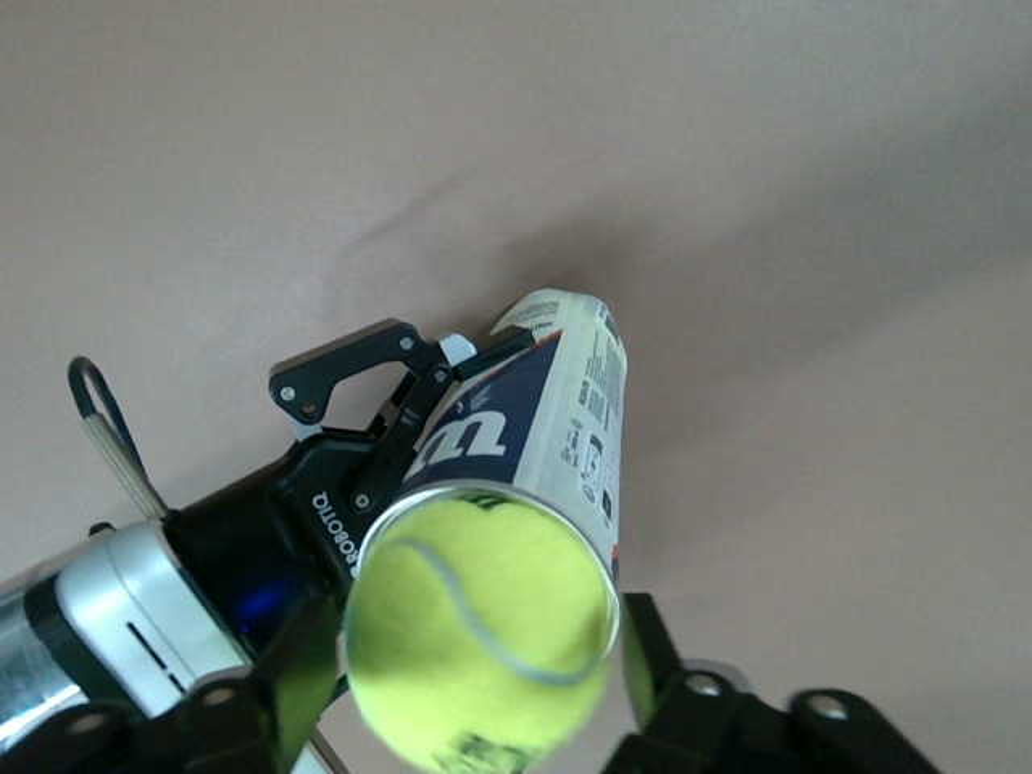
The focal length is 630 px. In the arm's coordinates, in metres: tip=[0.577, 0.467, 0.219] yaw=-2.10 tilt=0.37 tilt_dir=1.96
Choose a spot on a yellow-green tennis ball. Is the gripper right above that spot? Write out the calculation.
Yellow-green tennis ball: pixel (478, 629)
Going straight down, the gripper lands at: (478, 616)
Offset right in the picture ≈ 0.006 m
Offset up in the picture ≈ 0.014 m (as if seen from straight overhead; perspective puts the point's pixel below the landing spot)
Picture right, in the arm's axes = (cos(yaw), sin(yaw)) = (cos(-2.10), sin(-2.10)) = (-0.505, -0.863)
Picture up, in the arm's axes = (-sin(yaw), cos(yaw)) = (0.863, -0.505)
Move = offset right * picture right + offset up * picture up = 0.006 * (-0.505, -0.863) + 0.014 * (0.863, -0.505) = (0.009, -0.012) m
New position = tip + move = (0.577, 0.467) + (0.009, -0.012) = (0.586, 0.455) m
Length of the move = sqrt(0.009^2 + (-0.012)^2) = 0.015 m
Lined up (within 0.02 m)? 0.015 < 0.02, so yes
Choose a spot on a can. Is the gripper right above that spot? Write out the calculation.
Can: pixel (528, 434)
Going straight down, the gripper lands at: (478, 616)
Offset right in the picture ≈ 0.005 m
Offset up in the picture ≈ 0.034 m
Picture right, in the arm's axes = (cos(yaw), sin(yaw)) = (cos(-2.10), sin(-2.10)) = (-0.505, -0.863)
Picture up, in the arm's axes = (-sin(yaw), cos(yaw)) = (0.863, -0.505)
Move = offset right * picture right + offset up * picture up = 0.005 * (-0.505, -0.863) + 0.034 * (0.863, -0.505) = (0.027, -0.021) m
New position = tip + move = (0.577, 0.467) + (0.027, -0.021) = (0.604, 0.446) m
Length of the move = sqrt(0.027^2 + (-0.021)^2) = 0.034 m
Lined up (within 0.02 m)? 0.034 >= 0.02, so no
